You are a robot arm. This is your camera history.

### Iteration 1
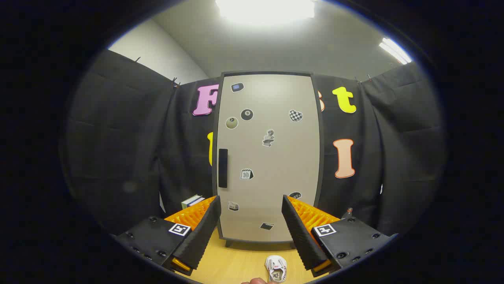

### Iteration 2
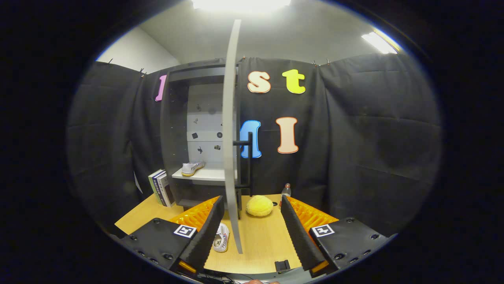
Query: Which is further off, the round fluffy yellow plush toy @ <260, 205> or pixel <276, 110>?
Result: pixel <276, 110>
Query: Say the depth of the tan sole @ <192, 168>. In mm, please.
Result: 606
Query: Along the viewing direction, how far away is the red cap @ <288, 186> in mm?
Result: 731
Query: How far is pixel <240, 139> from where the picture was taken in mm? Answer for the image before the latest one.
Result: 419
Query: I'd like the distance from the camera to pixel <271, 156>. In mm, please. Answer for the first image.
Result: 406
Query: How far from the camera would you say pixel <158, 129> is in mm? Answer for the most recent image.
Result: 807
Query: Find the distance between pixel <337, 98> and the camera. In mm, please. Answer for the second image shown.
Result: 710
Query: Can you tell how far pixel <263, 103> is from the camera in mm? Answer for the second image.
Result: 838
